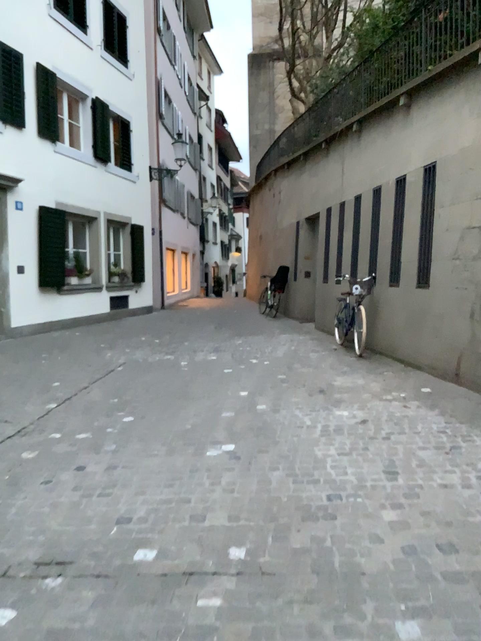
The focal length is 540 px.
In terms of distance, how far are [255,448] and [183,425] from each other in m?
0.89

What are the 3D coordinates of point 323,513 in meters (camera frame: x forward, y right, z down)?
(2.89, 0.45, 1.07)

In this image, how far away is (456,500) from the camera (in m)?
2.99

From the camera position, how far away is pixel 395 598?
7.01 feet

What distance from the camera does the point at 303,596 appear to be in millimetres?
2172

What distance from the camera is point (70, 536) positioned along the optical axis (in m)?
2.77

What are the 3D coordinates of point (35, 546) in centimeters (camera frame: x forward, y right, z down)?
(269, -102, 116)

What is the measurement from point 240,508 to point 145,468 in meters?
0.95

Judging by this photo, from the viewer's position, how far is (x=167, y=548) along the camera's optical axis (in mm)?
2588

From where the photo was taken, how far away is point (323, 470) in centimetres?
350

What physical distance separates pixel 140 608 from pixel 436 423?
3077 millimetres

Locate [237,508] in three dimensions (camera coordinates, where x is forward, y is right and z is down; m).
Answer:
(3.00, -0.01, 1.08)

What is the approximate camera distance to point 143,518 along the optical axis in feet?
9.60

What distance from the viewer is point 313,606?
2.11 meters

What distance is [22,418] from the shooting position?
4980 mm
